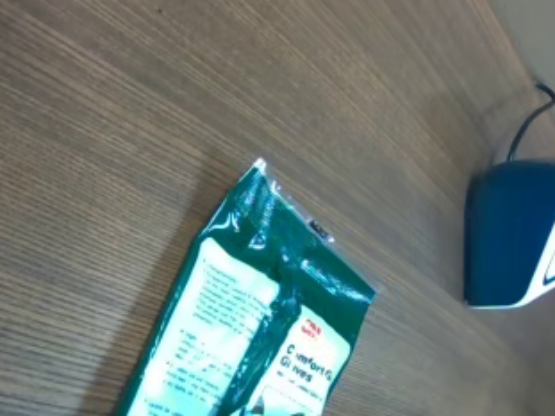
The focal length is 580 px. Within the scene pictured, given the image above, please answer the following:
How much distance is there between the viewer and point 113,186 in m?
0.246

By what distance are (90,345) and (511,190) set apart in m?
0.323

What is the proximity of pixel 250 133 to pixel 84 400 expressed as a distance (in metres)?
0.148

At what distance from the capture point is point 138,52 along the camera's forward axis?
252 millimetres

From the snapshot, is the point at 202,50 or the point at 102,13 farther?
the point at 202,50

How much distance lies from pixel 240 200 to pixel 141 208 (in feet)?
0.165

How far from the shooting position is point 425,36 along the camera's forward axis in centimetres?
41.0

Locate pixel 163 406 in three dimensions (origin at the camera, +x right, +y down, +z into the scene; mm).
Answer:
(-50, 88, 251)

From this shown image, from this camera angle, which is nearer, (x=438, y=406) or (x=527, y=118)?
(x=438, y=406)

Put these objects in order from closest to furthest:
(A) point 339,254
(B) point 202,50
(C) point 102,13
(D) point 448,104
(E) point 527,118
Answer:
(C) point 102,13 < (B) point 202,50 < (A) point 339,254 < (D) point 448,104 < (E) point 527,118

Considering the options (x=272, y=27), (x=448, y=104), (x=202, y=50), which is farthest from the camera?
(x=448, y=104)

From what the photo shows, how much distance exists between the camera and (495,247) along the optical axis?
1.448ft

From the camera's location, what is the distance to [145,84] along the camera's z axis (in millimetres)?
255

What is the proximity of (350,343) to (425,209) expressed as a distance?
0.433 ft

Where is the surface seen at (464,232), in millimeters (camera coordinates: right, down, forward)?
(152, 21, 465)

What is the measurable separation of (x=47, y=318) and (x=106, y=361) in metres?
0.033

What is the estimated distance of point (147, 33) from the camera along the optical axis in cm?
25.5

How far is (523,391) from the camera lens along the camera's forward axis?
0.577 meters

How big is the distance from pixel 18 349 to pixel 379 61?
26.7 centimetres

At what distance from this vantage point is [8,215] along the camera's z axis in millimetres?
216

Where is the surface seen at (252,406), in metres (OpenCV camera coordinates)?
(-0.013, 0.101, 0.288)

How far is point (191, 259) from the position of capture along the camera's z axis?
267mm
